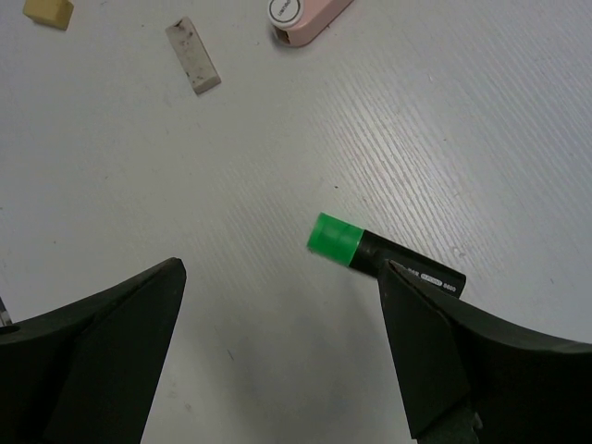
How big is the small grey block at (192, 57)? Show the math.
Real size ≈ 5.7 cm
Endpoints: (176, 23), (208, 88)
Size in the image = √((208 − 176)² + (88 − 23)²) = 72 px
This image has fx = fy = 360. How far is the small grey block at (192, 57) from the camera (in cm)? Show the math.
Distance from the camera = focal length × real size ÷ size in the image = 360 × 5.7 ÷ 72 = 28.5 cm
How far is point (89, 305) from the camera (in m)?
0.09
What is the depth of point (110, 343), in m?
0.09
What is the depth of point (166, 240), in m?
0.28
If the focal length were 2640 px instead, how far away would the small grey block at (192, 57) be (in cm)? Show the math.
Distance from the camera = focal length × real size ÷ size in the image = 2640 × 5.7 ÷ 72 = 209.0 cm
